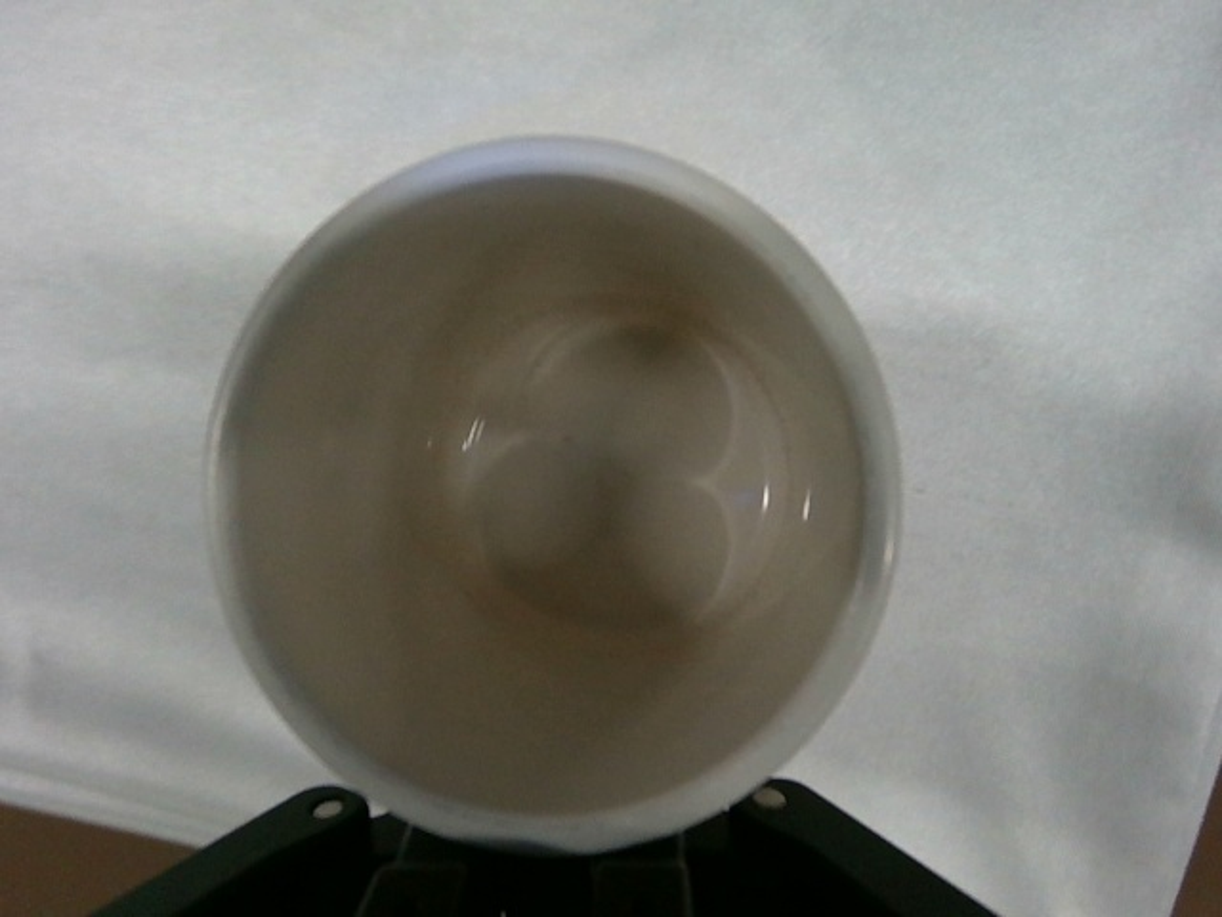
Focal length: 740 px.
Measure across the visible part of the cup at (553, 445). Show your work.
Physical size ≈ 9.6 cm
Edge pixels: (553, 138), (553, 851)
Apparent size = 851 - 138 = 713 px
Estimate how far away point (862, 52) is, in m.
0.183
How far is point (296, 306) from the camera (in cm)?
10.4
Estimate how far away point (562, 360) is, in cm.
17.8
